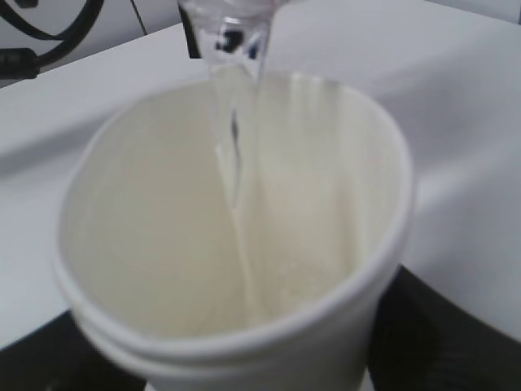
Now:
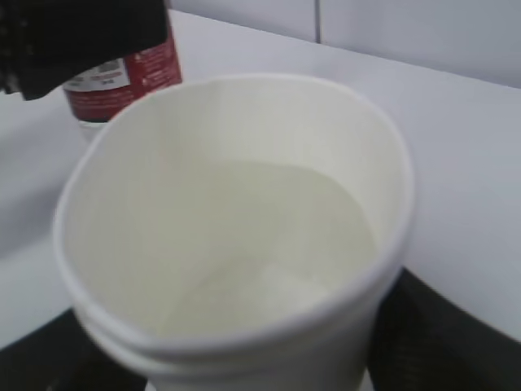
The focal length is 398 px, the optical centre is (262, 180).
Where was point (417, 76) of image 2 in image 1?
out of view
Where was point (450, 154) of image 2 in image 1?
out of view
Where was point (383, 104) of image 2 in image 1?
out of view
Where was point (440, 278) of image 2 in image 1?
out of view
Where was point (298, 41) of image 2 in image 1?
[498, 22]
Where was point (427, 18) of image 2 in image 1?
out of view
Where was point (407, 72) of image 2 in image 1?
out of view
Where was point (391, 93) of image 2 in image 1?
out of view
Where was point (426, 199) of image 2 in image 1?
out of view
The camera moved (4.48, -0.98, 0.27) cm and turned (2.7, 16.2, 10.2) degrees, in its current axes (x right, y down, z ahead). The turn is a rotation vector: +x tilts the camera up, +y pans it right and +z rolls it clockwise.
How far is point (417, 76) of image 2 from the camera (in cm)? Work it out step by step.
Same point in image 1: out of view, so can't triangulate
Estimated depth ≈ 35.4 cm
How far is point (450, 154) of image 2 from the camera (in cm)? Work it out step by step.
Same point in image 1: out of view, so can't triangulate
Estimated depth ≈ 27.1 cm
